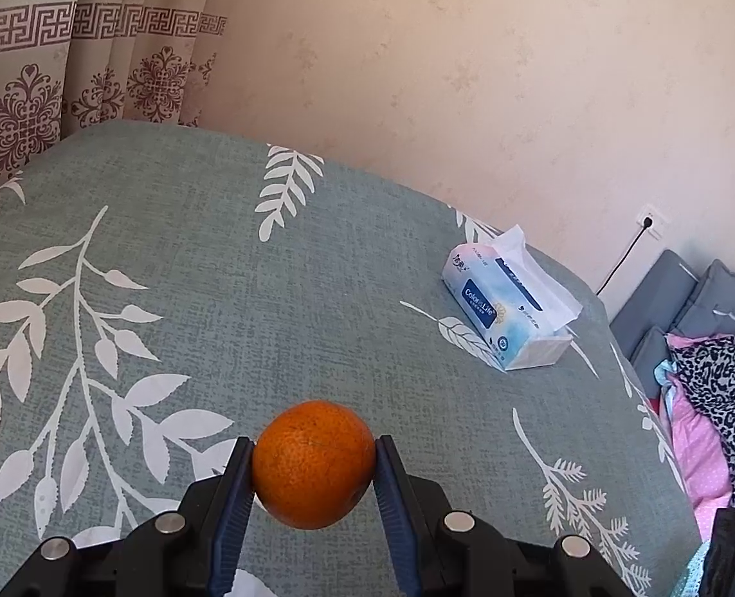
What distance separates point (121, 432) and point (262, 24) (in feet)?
3.27

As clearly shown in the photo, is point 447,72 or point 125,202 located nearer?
point 125,202

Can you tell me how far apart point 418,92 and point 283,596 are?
1.07 m

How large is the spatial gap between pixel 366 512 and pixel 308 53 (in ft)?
3.30

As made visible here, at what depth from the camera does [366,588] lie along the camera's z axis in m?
0.15

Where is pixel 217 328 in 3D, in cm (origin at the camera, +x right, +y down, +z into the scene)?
(-9.4, 1.8, 23.4)

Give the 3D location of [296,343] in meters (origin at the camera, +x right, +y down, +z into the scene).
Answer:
(-0.046, 0.029, 0.253)

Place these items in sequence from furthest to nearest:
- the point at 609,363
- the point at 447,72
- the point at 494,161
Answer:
the point at 494,161, the point at 447,72, the point at 609,363

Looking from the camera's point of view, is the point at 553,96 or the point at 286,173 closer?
the point at 286,173

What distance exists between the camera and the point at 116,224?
0.27m

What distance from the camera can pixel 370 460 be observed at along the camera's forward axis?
107 mm

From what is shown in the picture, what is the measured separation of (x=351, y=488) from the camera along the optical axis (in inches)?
3.96

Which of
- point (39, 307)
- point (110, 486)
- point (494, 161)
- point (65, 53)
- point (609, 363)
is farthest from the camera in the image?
point (494, 161)

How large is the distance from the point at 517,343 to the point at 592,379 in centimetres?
16.3

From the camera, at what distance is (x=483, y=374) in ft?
1.02

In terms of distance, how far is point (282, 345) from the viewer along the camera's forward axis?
0.25 m

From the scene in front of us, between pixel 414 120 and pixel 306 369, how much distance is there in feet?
3.07

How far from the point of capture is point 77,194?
0.881 feet

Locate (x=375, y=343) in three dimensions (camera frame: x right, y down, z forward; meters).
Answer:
(0.006, 0.032, 0.285)

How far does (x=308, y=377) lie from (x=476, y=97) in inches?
39.43

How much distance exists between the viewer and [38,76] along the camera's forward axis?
0.26 metres

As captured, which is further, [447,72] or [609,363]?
[447,72]

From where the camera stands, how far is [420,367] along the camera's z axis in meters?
0.28
